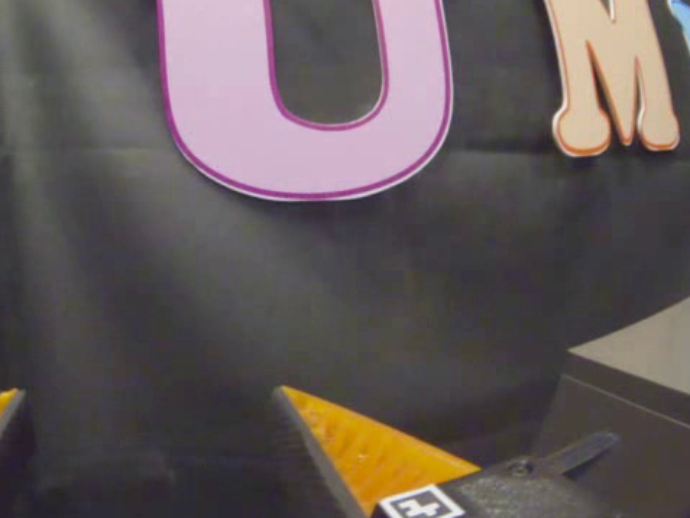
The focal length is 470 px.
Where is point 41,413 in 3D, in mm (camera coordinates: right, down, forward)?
(-289, 194, 389)

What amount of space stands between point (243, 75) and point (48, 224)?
23.8cm

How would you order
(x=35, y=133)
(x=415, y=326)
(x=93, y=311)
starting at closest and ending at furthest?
(x=35, y=133), (x=93, y=311), (x=415, y=326)

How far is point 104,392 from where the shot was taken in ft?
1.363

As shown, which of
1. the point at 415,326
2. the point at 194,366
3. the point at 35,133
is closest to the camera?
the point at 35,133

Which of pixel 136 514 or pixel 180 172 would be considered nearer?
pixel 180 172

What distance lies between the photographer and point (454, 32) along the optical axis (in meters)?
0.409

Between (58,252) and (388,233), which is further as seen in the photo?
(388,233)

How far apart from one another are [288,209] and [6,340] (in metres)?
0.288

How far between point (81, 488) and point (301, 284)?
0.376 meters

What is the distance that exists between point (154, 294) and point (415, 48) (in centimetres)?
36.0

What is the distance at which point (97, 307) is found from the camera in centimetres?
39.6

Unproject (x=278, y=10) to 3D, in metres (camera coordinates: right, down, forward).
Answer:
(-0.042, -0.254, 0.373)

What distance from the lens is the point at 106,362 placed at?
40.9cm

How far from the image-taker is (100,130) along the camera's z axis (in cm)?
36.7

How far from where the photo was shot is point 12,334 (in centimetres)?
33.6

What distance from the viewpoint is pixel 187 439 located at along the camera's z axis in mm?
456

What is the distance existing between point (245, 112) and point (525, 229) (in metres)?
0.317

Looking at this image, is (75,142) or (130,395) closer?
(75,142)

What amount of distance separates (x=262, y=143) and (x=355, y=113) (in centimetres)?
9.1

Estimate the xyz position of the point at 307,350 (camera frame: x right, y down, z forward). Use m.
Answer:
(-0.033, 0.103, 0.462)

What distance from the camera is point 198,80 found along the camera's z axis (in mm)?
376

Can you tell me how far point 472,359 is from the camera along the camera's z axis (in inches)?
20.15
